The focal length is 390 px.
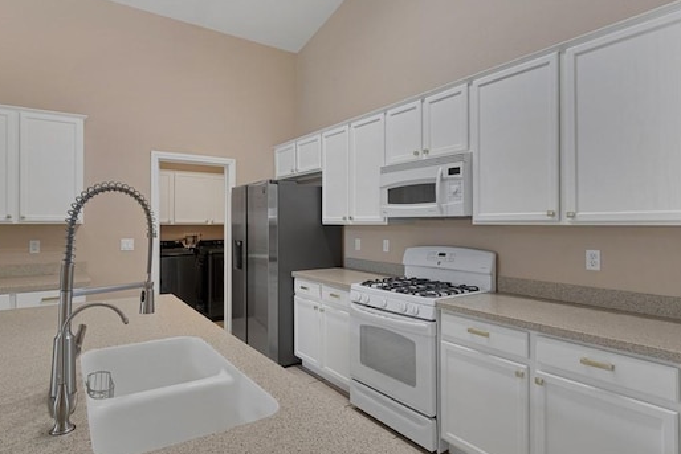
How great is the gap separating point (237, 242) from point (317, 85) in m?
2.04

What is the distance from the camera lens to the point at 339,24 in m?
4.13

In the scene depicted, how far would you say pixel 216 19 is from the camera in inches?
159

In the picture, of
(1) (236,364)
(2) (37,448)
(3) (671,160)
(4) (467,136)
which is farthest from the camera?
(4) (467,136)

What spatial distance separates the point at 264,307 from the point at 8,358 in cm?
262

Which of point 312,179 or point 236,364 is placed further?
point 312,179

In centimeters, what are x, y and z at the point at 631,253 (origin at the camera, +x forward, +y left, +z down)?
(209, -149, 13)

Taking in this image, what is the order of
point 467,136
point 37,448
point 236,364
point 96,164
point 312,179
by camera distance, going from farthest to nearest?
1. point 312,179
2. point 96,164
3. point 467,136
4. point 236,364
5. point 37,448

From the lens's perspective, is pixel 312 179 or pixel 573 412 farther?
pixel 312 179

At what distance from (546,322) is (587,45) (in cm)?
136

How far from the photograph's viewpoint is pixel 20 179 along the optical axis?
2912mm

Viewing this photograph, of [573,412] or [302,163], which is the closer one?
[573,412]

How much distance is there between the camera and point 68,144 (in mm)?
3112

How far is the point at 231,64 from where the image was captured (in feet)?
14.3

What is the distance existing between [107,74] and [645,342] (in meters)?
4.39

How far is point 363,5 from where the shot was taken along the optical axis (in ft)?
12.5

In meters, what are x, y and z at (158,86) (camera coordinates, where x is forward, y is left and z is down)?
(3.86, 1.88, -1.45)

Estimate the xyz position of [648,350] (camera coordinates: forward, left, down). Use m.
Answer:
(1.53, -1.14, 0.46)

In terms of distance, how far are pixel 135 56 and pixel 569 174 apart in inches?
154

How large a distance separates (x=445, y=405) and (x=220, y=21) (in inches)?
165

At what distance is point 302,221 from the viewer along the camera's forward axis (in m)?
3.76

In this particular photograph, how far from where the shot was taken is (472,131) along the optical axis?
2465mm

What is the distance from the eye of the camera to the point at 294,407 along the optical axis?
3.24 feet
